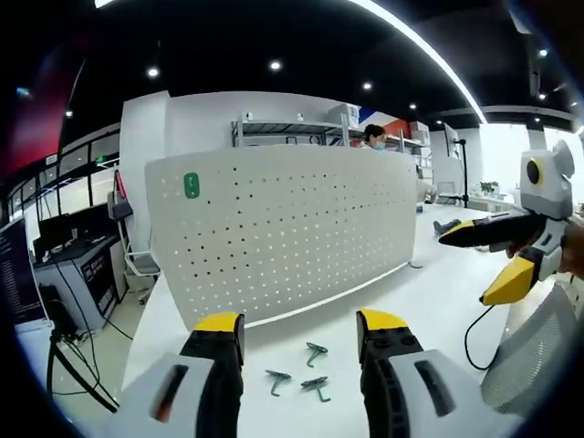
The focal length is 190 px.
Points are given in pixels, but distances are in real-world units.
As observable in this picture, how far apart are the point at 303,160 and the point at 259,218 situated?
142 millimetres

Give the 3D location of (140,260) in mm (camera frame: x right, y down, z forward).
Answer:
(-1611, 380, 1466)

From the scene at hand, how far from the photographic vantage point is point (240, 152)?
12.34 inches

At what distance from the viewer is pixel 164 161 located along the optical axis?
26.0 centimetres

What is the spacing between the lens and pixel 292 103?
275.2cm

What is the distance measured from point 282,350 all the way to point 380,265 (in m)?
0.366

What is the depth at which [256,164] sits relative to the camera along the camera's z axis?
330mm

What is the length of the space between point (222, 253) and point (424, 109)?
212.44 inches

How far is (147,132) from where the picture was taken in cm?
169.8

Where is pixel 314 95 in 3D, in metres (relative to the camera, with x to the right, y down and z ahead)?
(0.311, -2.307, 2.916)

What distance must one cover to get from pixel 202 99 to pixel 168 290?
2.777 m

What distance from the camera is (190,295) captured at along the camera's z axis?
317 mm

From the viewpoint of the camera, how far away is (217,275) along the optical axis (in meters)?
0.335

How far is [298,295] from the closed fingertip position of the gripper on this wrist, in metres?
0.316

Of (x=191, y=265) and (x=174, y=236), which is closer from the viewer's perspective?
(x=174, y=236)

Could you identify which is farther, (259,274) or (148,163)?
(259,274)

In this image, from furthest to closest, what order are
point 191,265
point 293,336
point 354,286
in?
point 354,286 > point 293,336 > point 191,265

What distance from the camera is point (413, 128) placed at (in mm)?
3923

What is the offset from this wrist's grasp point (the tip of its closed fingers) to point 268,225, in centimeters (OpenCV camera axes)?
(-5.1, -4.6, 23.7)

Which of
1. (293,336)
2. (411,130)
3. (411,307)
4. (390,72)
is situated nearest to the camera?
(293,336)

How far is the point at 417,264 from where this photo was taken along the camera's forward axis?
0.578 meters

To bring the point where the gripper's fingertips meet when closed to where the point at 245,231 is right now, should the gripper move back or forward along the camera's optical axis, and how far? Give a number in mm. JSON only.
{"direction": "forward", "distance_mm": 220}

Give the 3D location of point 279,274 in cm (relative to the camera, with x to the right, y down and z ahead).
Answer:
(-3.6, 10.5, 39.0)

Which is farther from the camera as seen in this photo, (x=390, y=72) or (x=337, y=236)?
(x=390, y=72)

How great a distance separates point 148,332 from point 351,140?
3.586 meters

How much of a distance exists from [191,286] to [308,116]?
325.8 centimetres

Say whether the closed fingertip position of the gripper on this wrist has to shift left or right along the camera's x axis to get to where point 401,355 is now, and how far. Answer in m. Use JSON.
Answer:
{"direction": "right", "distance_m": 0.043}
